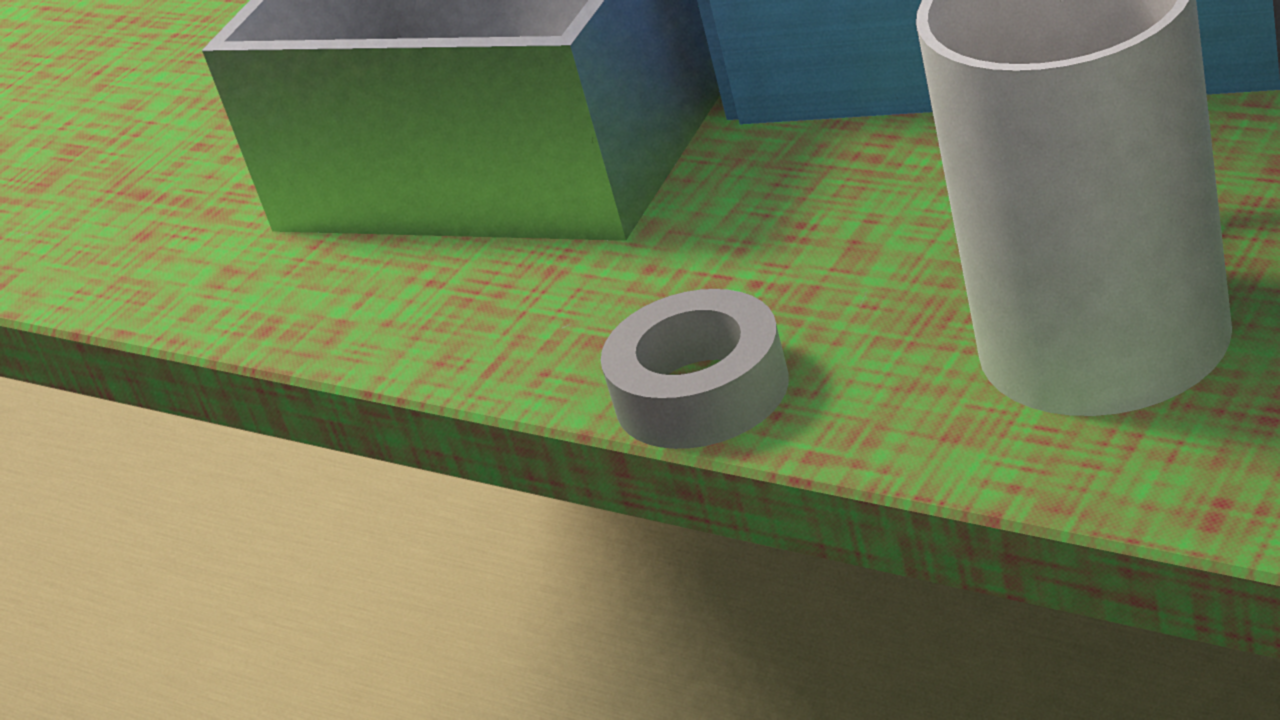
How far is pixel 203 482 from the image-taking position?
1960 mm

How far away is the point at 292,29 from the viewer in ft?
2.751

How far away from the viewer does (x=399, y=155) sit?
796 millimetres

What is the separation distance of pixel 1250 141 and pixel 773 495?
8.03 inches

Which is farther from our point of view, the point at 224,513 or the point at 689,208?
the point at 224,513

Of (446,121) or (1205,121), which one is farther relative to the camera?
(446,121)

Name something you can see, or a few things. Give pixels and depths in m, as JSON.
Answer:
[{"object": "bin", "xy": [463, 112], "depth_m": 0.773}]

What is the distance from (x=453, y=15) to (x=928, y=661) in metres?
0.821

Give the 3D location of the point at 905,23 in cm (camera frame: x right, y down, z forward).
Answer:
(8.9, -11.3, 78.3)

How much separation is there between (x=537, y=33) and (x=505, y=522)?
0.976m

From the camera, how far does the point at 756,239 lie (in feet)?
2.505

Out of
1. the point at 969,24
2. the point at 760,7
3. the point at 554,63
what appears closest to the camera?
the point at 969,24

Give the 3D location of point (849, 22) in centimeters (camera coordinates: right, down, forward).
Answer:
(7.1, -11.4, 78.9)

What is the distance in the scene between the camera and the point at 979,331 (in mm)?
665

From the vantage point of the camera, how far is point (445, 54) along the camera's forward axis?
2.495 ft

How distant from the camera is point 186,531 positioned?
191.0cm

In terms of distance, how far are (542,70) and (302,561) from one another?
114.5 cm

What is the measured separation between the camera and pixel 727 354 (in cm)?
71.1
